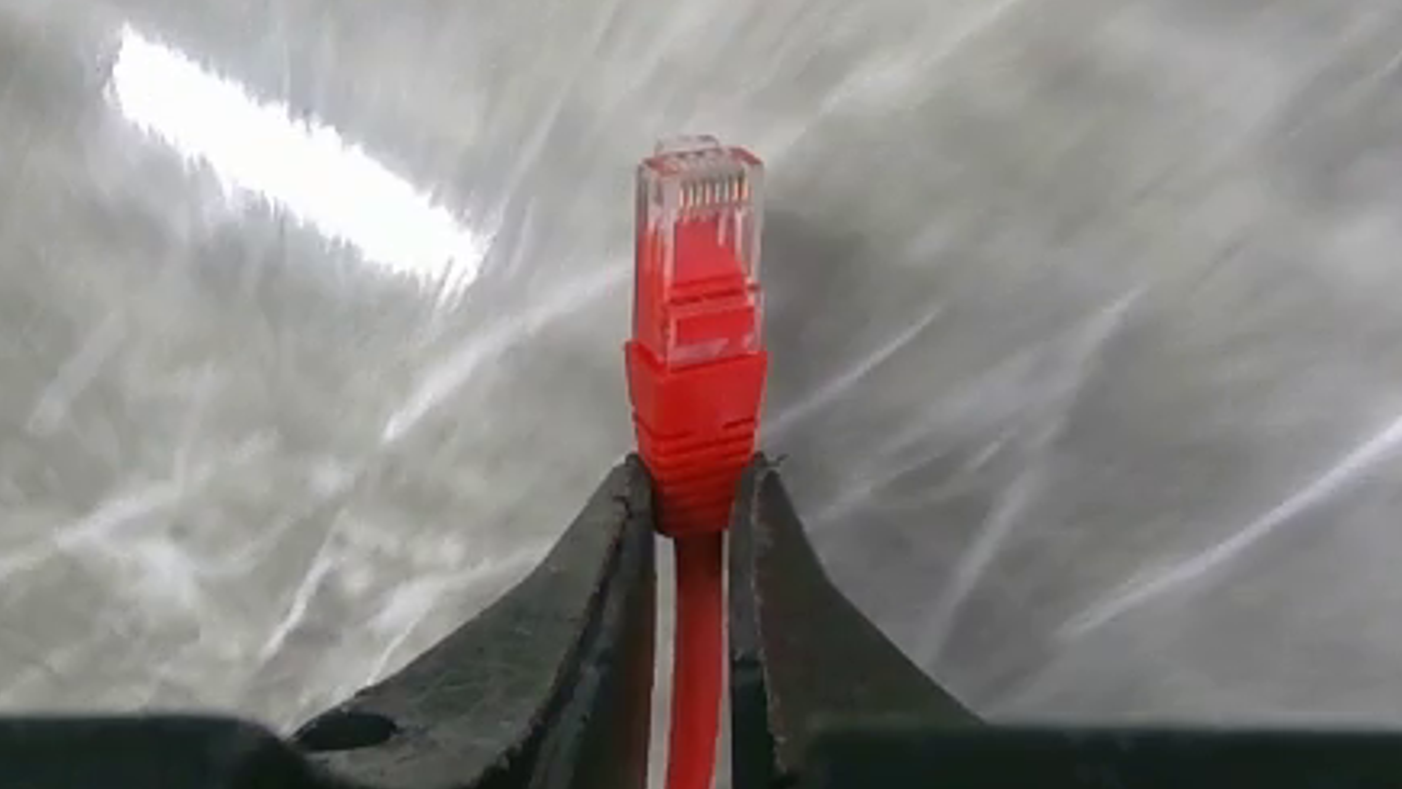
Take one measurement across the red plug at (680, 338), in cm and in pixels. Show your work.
Real size ≈ 1.4 cm
Edge pixels: (633, 338), (762, 338)
Apparent size = 762 - 633 = 129 px
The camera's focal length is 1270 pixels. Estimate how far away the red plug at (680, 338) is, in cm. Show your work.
Depth = focal length × real size / apparent size = 1270 × 1.4 / 129 = 13.8 cm
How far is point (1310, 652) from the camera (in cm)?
17.8
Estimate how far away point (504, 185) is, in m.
0.163
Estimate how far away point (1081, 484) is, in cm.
17.2
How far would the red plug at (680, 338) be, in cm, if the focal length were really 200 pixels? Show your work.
Depth = focal length × real size / apparent size = 200 × 1.4 / 129 = 2.2 cm
